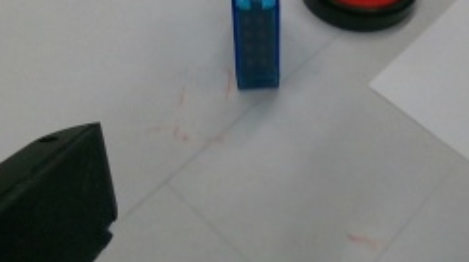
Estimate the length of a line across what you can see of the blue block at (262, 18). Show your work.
Physical size: about 2.0 cm
Edge pixels: (234, 20), (279, 18)
Size in the image = sqrt((279 - 234)^2 + (20 - 18)^2) = 45 px
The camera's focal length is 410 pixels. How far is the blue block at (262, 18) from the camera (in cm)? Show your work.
Depth = focal length * physical size / size in the image = 410 * 2.0 / 45 = 18.2 cm
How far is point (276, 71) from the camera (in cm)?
20.1
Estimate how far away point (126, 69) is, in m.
0.21
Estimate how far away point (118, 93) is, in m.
0.20
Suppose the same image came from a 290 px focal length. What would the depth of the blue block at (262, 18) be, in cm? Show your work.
Depth = focal length * physical size / size in the image = 290 * 2.0 / 45 = 12.9 cm
